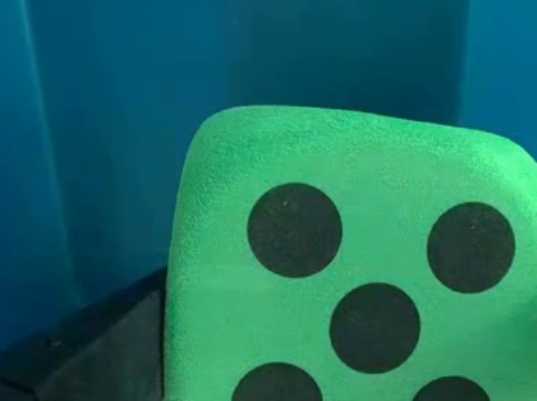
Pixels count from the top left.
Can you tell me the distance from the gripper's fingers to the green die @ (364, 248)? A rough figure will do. The Euclidean distance from the gripper fingertips to the green die is 2 cm.
